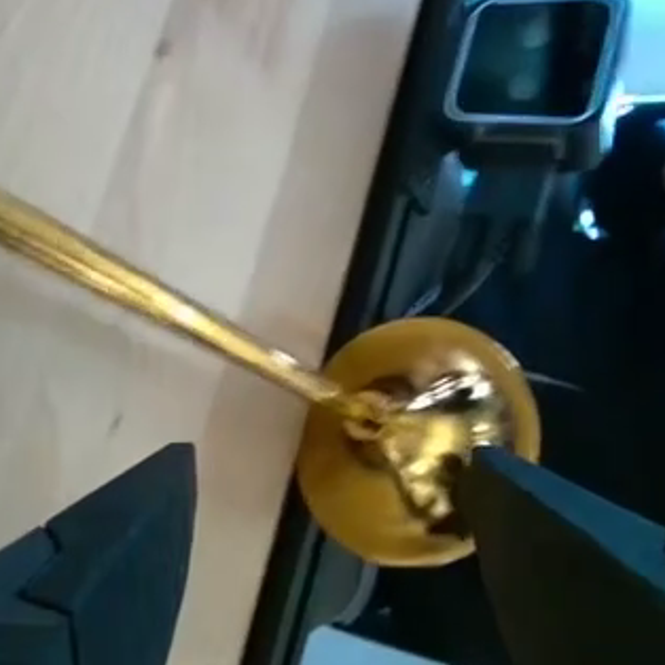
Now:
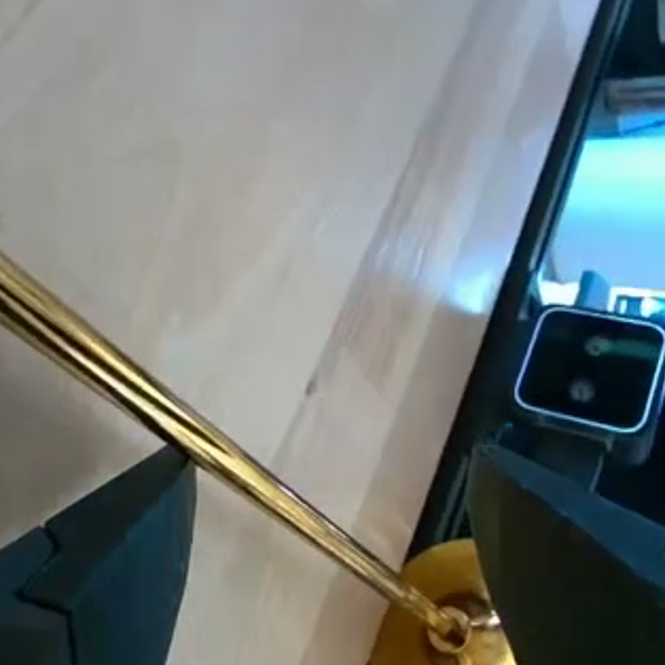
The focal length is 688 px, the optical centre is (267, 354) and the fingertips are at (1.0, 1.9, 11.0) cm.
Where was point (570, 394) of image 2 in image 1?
[510, 94]
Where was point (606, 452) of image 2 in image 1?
[555, 160]
